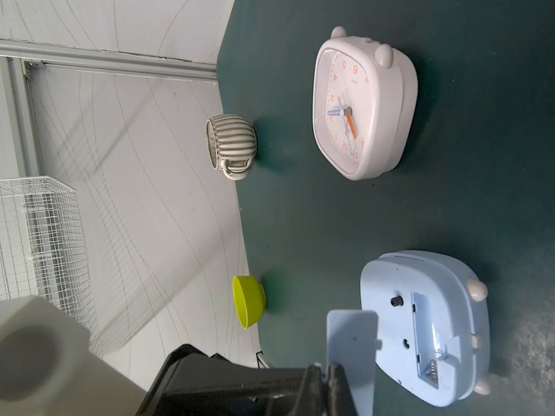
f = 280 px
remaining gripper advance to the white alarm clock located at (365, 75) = 14.6 centimetres
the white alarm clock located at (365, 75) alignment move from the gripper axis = 3.0 centimetres to the right / 8.9 centimetres up
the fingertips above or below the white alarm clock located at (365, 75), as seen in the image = below
